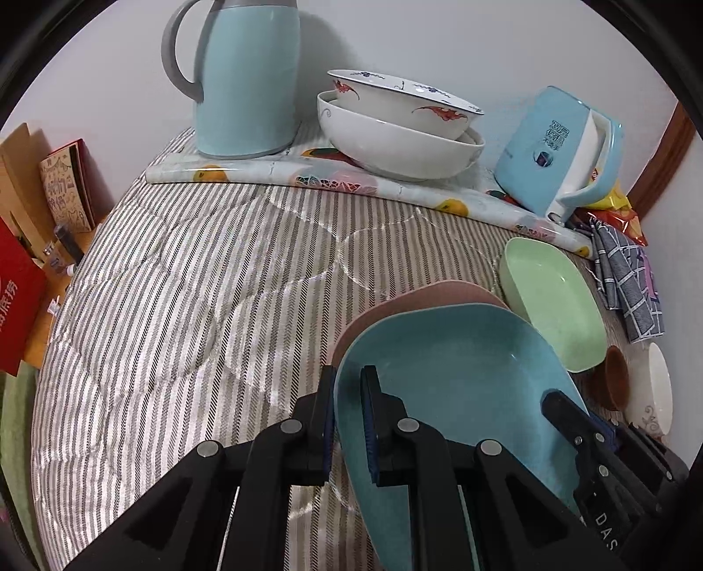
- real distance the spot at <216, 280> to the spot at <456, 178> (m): 0.317
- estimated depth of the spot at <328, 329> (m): 0.174
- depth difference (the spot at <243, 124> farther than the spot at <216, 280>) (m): 0.042
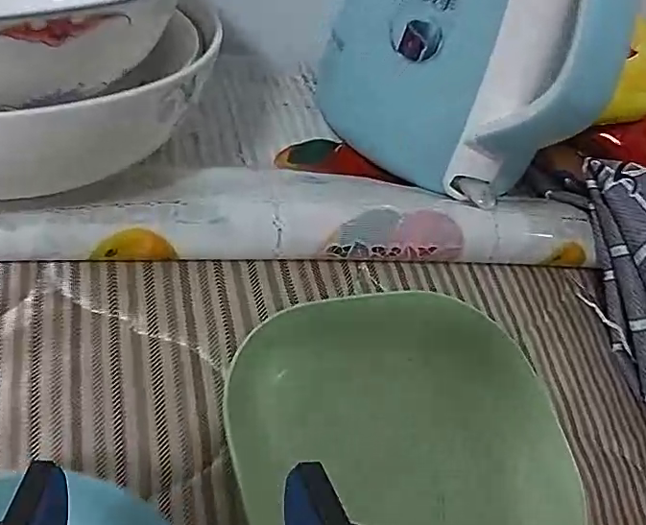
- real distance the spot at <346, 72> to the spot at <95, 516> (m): 0.267
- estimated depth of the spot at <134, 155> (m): 0.236
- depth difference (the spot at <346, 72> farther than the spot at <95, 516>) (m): 0.177
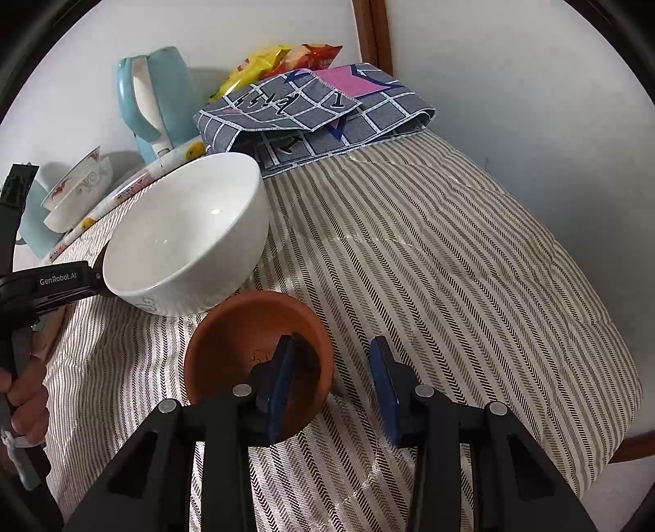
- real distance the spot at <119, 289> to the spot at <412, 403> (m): 0.157
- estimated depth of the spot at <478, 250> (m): 0.154
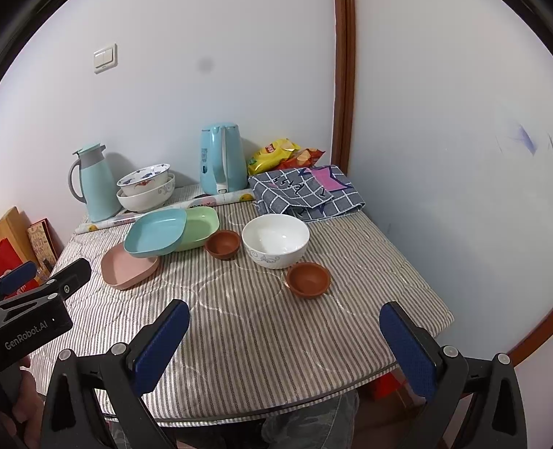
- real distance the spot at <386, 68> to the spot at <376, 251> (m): 0.524
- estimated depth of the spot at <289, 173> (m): 0.601
